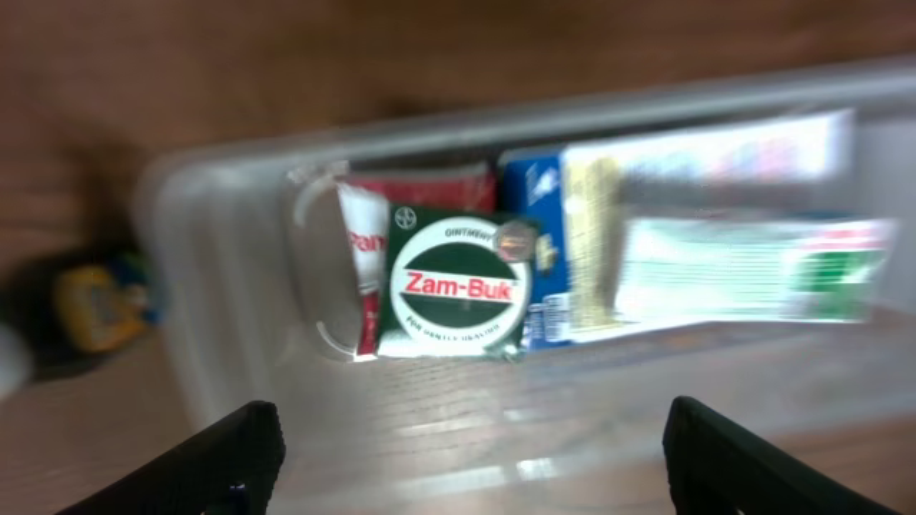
Where does the container at (415, 434) sit relative to the end effector, in its frame, along all three axes?
1: left 1.1 inches, up 5.8 inches and forward 5.3 inches
2: right 1.1 inches, down 5.8 inches and forward 5.3 inches
3: right 1.1 inches, up 5.8 inches and forward 5.3 inches
4: left 1.1 inches, down 5.8 inches and forward 5.3 inches
Answer: 4: left 1.1 inches, down 5.8 inches and forward 5.3 inches
Project the fingertip-to-green Zam-Buk box at (460, 256) vector onto the approach axis: how long is it?
1: 3.8 inches
2: 6.9 inches
Answer: 1: 3.8 inches
